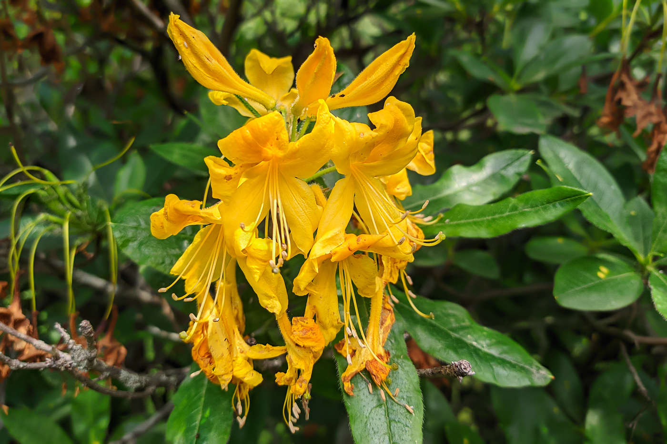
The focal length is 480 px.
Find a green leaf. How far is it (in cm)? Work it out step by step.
Pixel: (509, 213)
Endpoints: (425, 232), (589, 194)
Size in pixels = √((589 - 425)² + (232 - 194)²) = 168 px
True size ≈ 6.3 cm
Distance = focal length · true size / size in pixels = 480 · 6.3 / 168 = 18.0 cm
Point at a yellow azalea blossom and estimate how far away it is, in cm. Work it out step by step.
Pixel: (227, 344)
Endpoints: (228, 262), (242, 425)
Size in pixels = √((242 - 228)² + (425 - 262)²) = 164 px
True size ≈ 5.7 cm
Distance = focal length · true size / size in pixels = 480 · 5.7 / 164 = 16.7 cm
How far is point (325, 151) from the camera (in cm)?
14.9
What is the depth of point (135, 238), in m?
0.185
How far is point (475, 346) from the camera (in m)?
0.186
